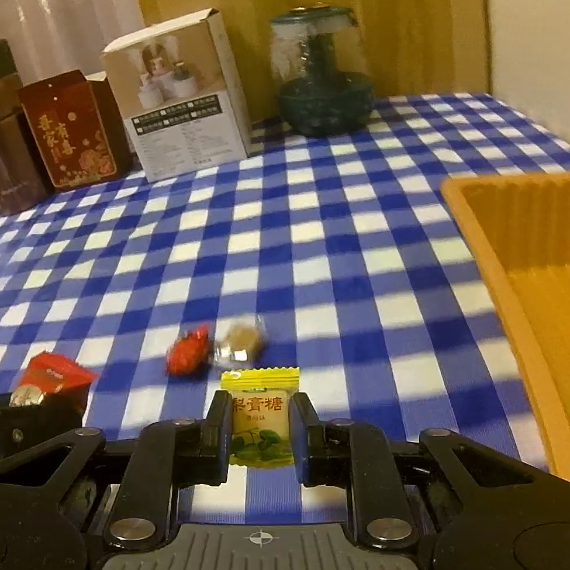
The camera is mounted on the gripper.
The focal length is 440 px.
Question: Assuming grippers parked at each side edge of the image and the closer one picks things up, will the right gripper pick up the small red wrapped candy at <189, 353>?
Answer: no

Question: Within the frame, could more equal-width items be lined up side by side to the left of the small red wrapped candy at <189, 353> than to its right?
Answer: no

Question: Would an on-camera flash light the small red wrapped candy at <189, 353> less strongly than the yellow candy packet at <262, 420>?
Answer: yes

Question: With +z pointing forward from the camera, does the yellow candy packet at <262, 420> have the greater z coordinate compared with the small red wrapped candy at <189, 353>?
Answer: no

